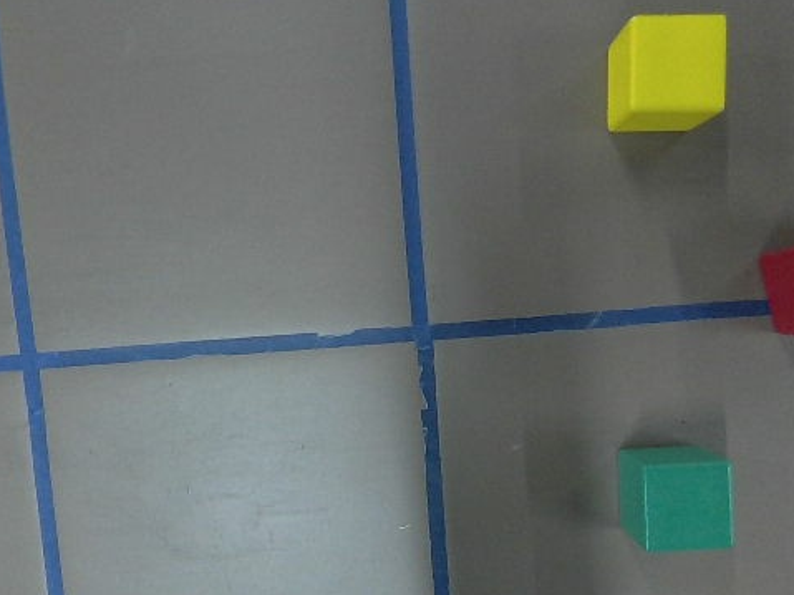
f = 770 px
Suppose a fan blew on the green block at column 677, row 507 from the side that faces away from the centre of the picture. Which way would it get pushed, right or left?
left

Would a gripper starting at the right edge of the image have more or less risk of hitting the green block at column 677, row 507 than one at the left edge?
more

If a banner gradually covered the image from the bottom up, which of the green block at column 677, row 507 or the yellow block at column 667, row 58 would be hidden first?
the green block

